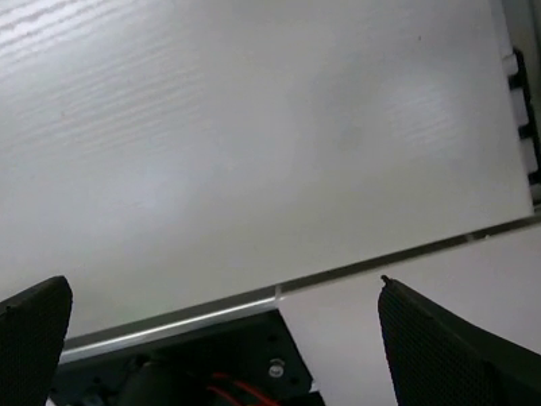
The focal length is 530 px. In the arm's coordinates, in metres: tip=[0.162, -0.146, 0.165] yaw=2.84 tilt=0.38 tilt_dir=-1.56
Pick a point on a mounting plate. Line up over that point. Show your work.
Mounting plate: pixel (251, 348)
Going straight down, the gripper lands at: (270, 114)
Error right in the image ≈ -0.009 m
Error up in the image ≈ -0.161 m
Image right, in the arm's axes = (cos(yaw), sin(yaw)) = (cos(2.84), sin(2.84)) = (-0.955, 0.297)
Image up, in the arm's axes = (-sin(yaw), cos(yaw)) = (-0.297, -0.955)
Move = error right × image right + error up × image up = -0.009 × (-0.955, 0.297) + (-0.161) × (-0.297, -0.955) = (0.056, 0.151) m
Target = tip + move = (0.162, -0.146) + (0.056, 0.151) = (0.218, 0.005) m
Length of the move = √(0.056² + 0.151²) = 0.161 m
Lined up before moving (within 0.02 m)? 0.161 ≥ 0.02, so no
